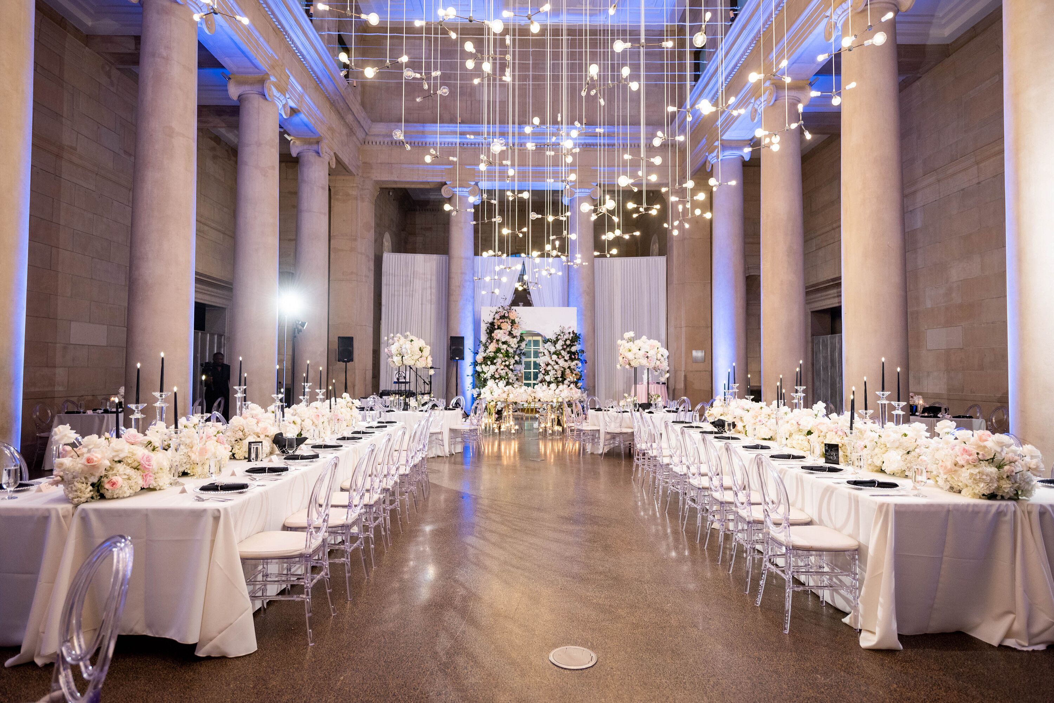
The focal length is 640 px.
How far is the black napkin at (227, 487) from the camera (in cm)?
362.7
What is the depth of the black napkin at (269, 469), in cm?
429.3
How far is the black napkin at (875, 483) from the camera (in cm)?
385.4
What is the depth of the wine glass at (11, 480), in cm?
348.2
